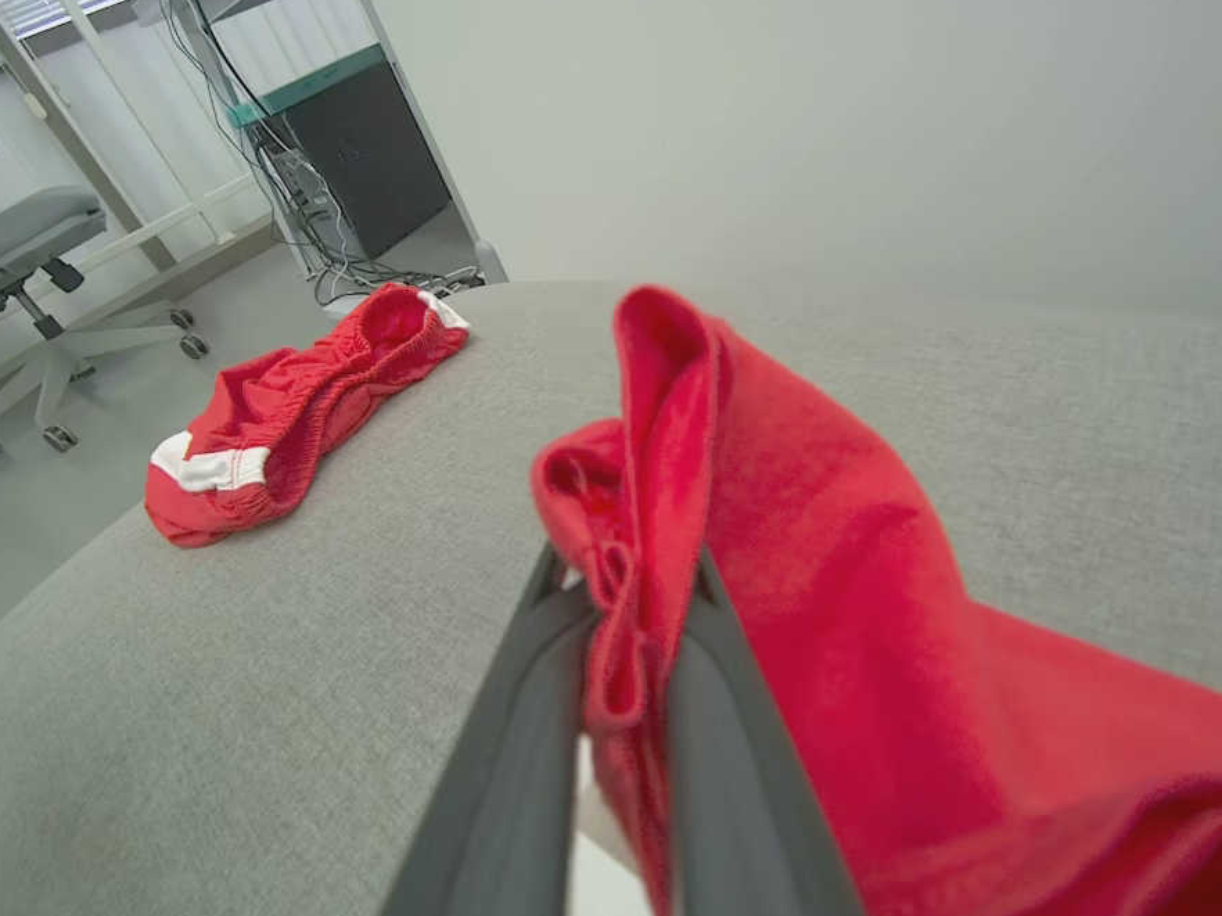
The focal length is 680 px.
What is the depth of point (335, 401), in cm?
38.7
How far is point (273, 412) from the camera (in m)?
0.379
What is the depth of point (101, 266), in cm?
253.3
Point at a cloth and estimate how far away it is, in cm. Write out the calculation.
Position in the image: (294, 399)
Edges: (161, 533), (413, 289)
Span in pixels = sqrt((413 - 161)**2 + (533 - 289)**2) = 351 px
Physical span ~ 20.8 cm
Depth = focal length * physical span / span in pixels = 680 * 20.8 / 351 = 40.3 cm
